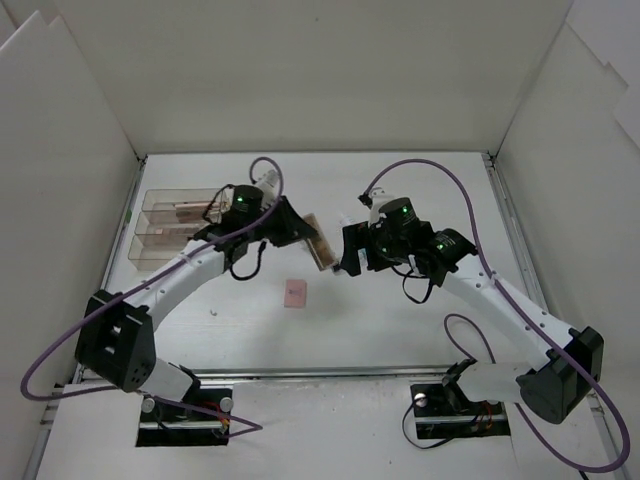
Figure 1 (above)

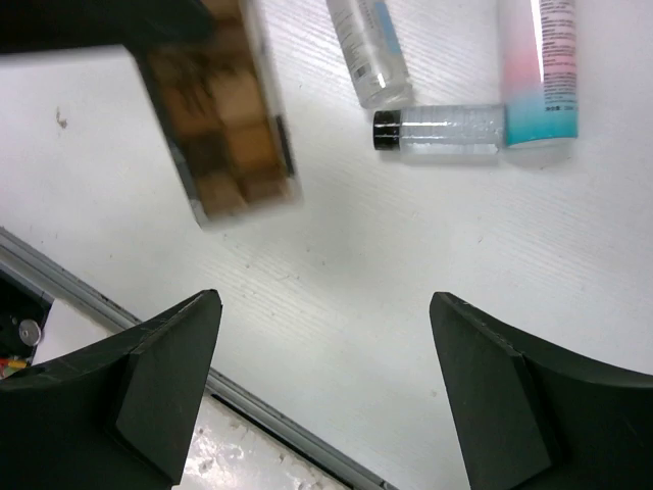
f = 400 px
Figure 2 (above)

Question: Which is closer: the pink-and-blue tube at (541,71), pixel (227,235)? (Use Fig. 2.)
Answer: The pink-and-blue tube at (541,71).

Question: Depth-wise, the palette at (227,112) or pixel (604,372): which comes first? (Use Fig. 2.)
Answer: Pixel (604,372).

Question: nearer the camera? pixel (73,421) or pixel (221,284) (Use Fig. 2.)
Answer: Pixel (73,421).

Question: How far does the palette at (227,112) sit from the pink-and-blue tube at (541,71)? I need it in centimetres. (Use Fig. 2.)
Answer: ~20.1 centimetres.

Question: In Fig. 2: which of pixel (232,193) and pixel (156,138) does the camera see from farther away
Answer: Pixel (156,138).

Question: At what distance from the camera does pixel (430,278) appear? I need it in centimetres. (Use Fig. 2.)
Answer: ~32.0 centimetres.

